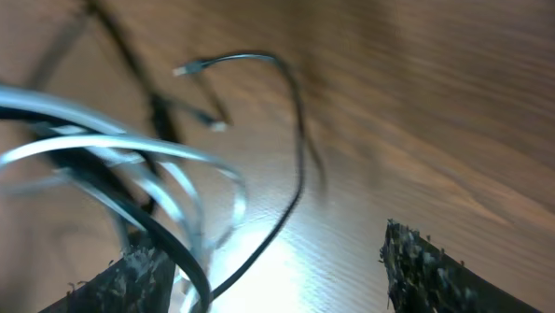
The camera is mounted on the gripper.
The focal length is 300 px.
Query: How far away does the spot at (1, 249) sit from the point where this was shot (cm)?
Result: 36.9 cm
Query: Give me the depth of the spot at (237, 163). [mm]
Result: 276 mm
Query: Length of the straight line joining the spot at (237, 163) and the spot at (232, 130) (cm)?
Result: 3.0 cm
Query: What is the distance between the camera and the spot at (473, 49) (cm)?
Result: 22.3 cm
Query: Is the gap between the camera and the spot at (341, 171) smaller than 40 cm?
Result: yes
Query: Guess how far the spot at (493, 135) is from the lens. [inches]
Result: 8.6 in
